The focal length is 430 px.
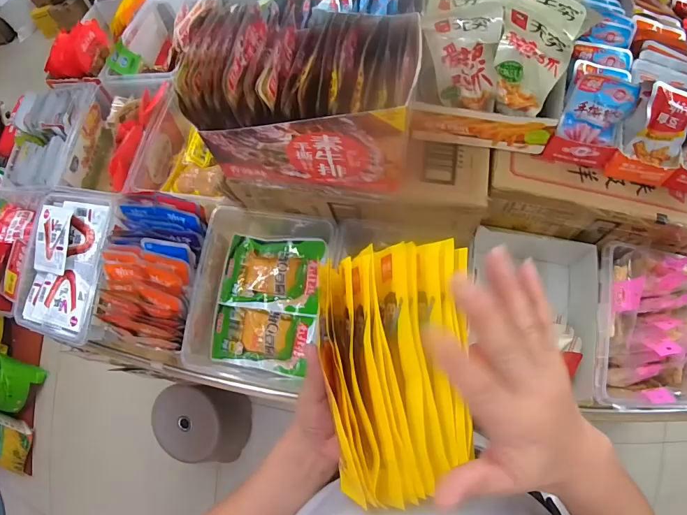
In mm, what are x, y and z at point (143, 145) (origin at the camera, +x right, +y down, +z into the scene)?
(-285, -152, 542)

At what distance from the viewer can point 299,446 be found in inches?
14.03

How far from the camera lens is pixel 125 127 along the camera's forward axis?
53.0cm

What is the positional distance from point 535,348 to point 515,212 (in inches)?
10.57

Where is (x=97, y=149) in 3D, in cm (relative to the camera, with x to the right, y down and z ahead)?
(-43.4, -18.2, 64.2)

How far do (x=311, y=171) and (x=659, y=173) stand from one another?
359mm

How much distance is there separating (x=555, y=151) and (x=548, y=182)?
3.3 cm

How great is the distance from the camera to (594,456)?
0.763 ft

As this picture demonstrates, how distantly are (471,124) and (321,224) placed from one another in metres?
0.210

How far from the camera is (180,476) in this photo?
3.646 feet

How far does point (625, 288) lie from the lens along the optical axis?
40.5 centimetres

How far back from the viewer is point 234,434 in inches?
43.70

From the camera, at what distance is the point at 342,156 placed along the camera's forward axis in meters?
0.357

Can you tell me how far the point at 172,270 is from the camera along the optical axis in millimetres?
471

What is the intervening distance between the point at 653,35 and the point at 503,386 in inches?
15.49

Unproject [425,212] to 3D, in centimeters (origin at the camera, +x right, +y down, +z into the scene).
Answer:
(8.7, -4.8, 45.1)

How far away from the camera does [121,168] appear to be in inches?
20.39

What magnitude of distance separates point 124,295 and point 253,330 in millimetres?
170
